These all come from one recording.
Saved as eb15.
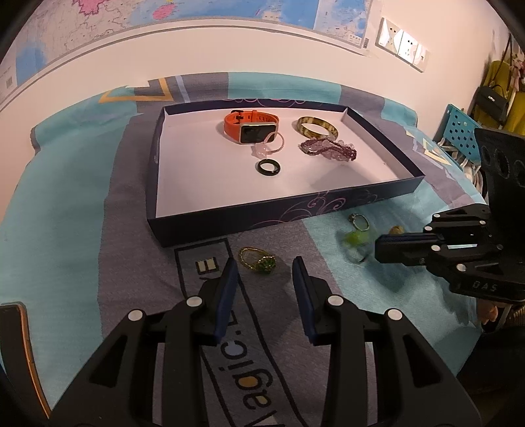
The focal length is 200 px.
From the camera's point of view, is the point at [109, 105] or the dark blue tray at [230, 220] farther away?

the point at [109, 105]

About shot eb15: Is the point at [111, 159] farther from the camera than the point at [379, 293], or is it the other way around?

the point at [111, 159]

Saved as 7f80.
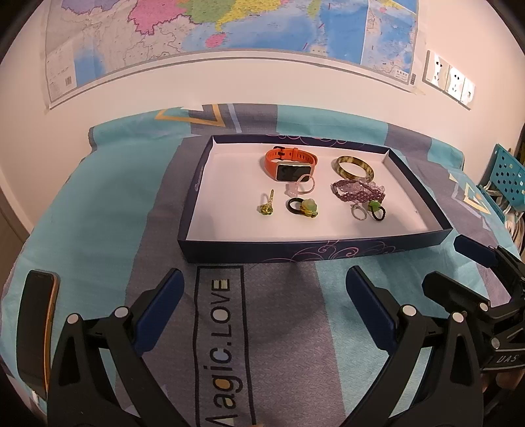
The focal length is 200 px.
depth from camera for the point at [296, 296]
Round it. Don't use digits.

fifteen centimetres

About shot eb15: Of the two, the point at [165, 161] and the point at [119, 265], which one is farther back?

the point at [165, 161]

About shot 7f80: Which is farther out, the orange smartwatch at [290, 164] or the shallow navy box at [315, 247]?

the orange smartwatch

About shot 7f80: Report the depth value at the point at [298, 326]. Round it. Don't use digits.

thirteen centimetres

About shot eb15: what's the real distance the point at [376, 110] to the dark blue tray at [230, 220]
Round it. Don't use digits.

fifty-three centimetres

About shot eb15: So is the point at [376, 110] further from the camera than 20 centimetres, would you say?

yep

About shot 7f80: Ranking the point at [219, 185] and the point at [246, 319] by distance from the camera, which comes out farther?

the point at [219, 185]

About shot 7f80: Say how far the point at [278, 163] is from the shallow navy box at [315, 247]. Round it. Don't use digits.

twelve centimetres

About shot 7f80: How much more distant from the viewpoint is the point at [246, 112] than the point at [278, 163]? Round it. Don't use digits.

eleven centimetres

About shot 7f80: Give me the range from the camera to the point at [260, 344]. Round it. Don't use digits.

twelve centimetres

